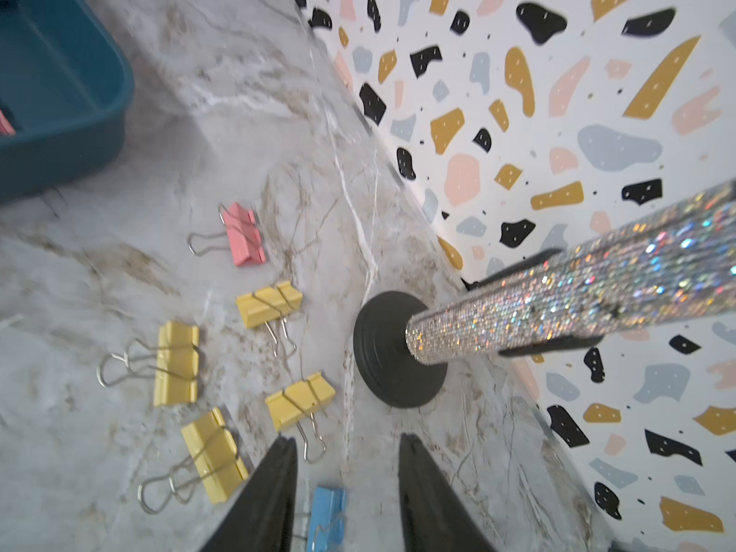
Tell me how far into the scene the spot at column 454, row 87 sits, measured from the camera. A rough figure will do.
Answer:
38cm
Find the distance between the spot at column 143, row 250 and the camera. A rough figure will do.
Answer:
23cm
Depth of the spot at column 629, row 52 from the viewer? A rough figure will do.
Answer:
28cm
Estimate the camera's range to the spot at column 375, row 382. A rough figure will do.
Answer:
29cm
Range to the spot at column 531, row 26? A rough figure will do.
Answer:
32cm
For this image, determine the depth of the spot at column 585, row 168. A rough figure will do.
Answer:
33cm
